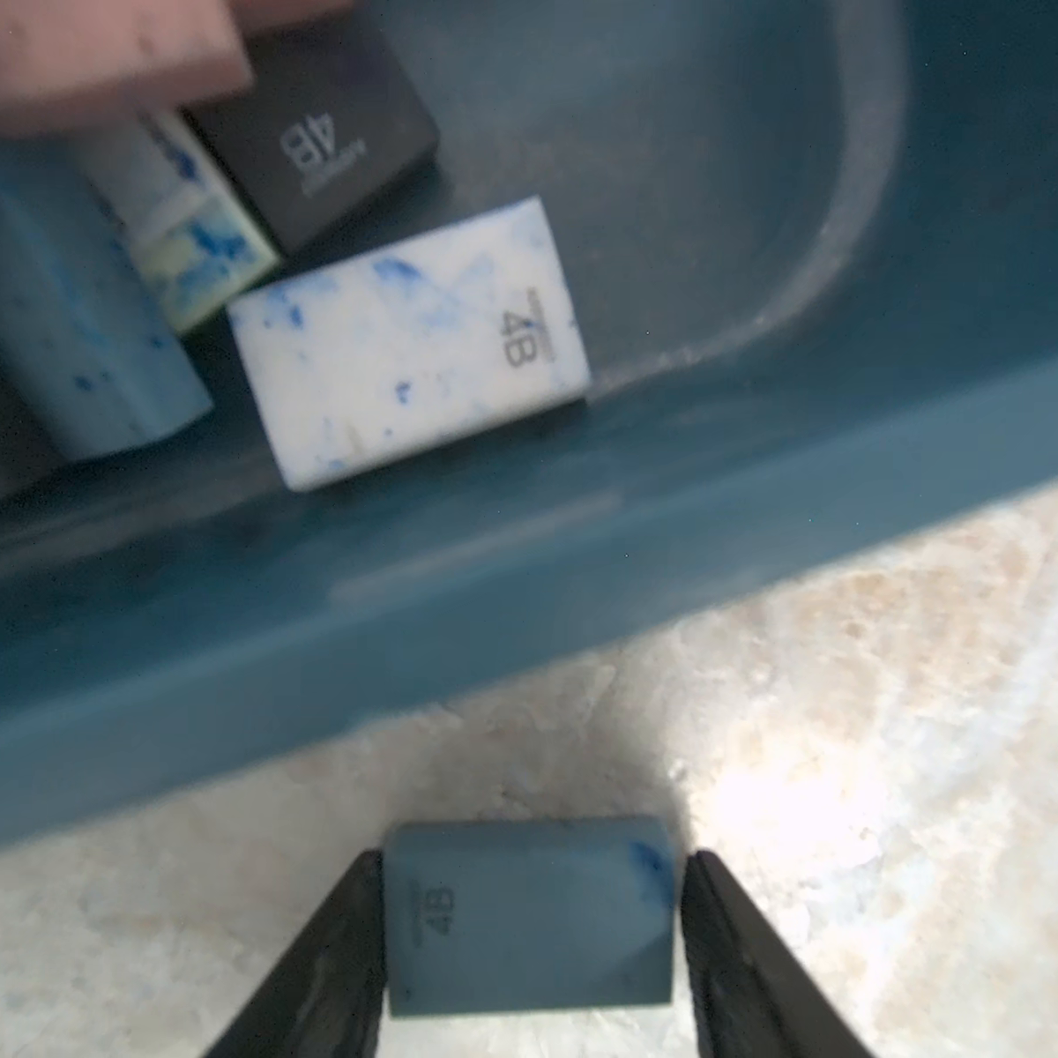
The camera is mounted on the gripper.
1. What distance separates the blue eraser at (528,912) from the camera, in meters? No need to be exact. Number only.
0.09
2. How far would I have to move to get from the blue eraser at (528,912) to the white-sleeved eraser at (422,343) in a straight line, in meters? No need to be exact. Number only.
0.08
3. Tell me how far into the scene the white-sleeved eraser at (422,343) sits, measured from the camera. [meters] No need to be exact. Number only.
0.08
